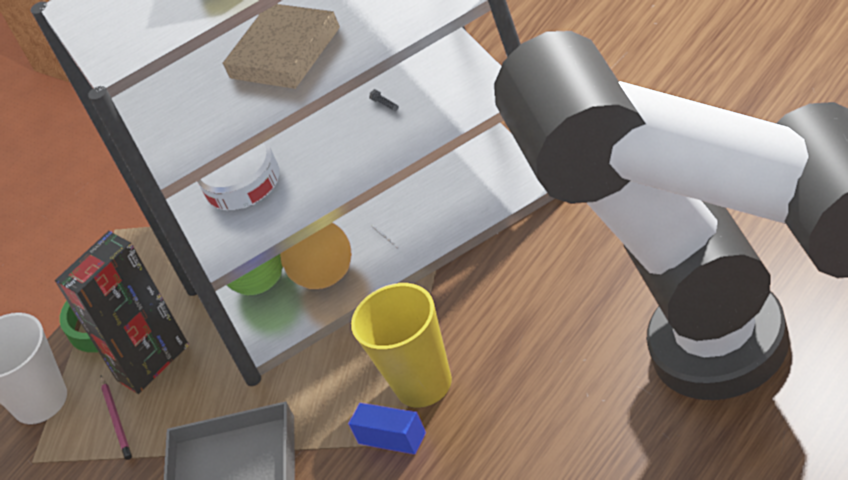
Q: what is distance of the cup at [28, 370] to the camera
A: 2.15 metres
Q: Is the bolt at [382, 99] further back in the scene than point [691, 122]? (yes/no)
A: yes
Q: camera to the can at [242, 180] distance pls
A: 2.10 metres
